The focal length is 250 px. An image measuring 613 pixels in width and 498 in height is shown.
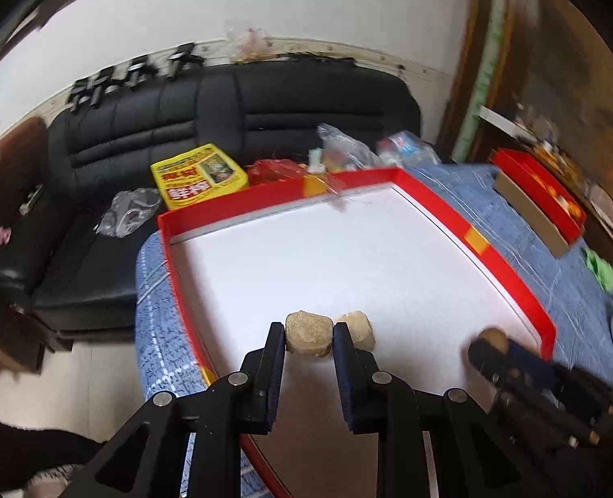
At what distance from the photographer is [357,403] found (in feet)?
0.22

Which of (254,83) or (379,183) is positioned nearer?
(379,183)

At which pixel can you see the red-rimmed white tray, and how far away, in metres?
[509,275], 0.190 metres

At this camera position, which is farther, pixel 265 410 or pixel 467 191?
pixel 467 191

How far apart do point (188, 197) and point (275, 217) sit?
507mm

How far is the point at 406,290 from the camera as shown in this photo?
0.18 meters

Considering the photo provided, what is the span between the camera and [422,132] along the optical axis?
1.32 m

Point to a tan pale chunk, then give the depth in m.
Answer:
(308, 337), 0.112 m

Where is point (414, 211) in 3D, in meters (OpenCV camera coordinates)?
(0.120, -0.043, 0.261)

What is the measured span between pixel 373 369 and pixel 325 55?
4.366ft

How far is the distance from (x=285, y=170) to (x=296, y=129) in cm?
37.3

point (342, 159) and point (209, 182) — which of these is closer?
point (209, 182)

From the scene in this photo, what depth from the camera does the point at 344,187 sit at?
0.25 metres

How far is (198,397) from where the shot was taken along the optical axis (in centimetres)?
7.0

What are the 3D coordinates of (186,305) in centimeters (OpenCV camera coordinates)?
(-6.9, 3.2, 12.9)

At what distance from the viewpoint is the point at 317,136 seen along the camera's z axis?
954mm

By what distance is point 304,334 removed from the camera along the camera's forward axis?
113 mm

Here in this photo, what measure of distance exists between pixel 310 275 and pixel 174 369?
11.0 centimetres

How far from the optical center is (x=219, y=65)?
828 mm

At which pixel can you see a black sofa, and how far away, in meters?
(180, 114), 0.785 meters
